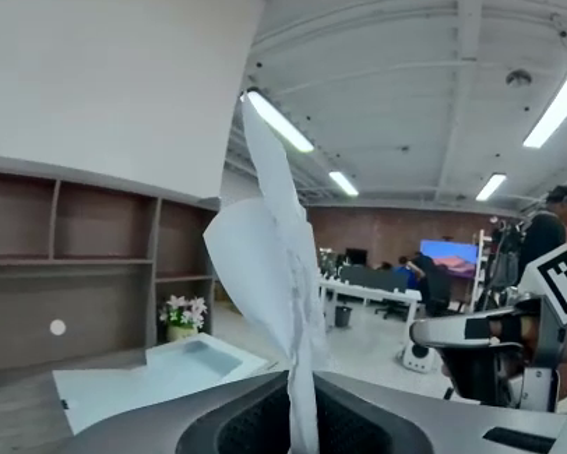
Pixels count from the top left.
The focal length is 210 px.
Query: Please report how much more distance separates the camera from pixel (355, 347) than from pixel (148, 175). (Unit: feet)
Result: 5.1 ft.
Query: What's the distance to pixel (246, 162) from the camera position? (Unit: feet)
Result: 14.6 ft.
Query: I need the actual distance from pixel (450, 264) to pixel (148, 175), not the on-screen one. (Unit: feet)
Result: 17.0 ft.
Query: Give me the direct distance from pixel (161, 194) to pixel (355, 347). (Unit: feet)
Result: 8.6 ft.
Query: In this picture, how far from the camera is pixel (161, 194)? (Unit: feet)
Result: 2.1 ft.
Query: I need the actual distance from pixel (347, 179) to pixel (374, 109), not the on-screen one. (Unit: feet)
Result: 5.7 ft.
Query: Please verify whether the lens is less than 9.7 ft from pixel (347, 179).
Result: No.
